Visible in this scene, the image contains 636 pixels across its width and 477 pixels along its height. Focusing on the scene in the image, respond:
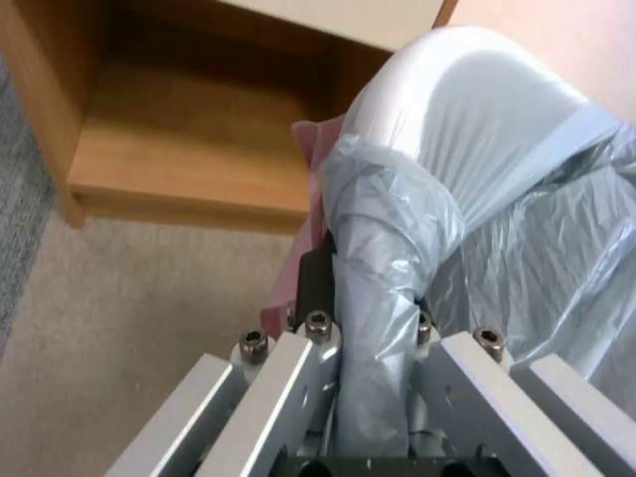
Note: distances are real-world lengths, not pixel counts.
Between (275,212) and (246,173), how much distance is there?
0.206 feet

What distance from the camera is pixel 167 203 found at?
0.456m

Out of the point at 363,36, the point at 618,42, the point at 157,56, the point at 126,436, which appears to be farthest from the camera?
the point at 618,42

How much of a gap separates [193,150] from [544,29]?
2.383 feet

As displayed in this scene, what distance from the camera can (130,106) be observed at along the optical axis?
0.471 m

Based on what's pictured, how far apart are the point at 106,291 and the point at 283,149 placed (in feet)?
0.955

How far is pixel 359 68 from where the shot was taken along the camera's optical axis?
508 mm

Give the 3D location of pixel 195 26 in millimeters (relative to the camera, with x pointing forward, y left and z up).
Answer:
(591, 225, 292)

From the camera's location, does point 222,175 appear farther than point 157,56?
No

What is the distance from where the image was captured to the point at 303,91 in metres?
0.613

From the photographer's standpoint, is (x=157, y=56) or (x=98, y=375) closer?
(x=98, y=375)

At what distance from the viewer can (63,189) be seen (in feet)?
1.310

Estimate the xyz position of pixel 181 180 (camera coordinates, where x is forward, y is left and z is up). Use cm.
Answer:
(44.3, 18.7, 6.1)

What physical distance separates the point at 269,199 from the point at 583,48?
755 mm

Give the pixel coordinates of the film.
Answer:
[476,126]

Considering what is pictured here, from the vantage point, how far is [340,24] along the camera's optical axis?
291 millimetres

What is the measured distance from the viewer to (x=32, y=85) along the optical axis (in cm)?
31.2

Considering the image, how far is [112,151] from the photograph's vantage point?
43.0 centimetres
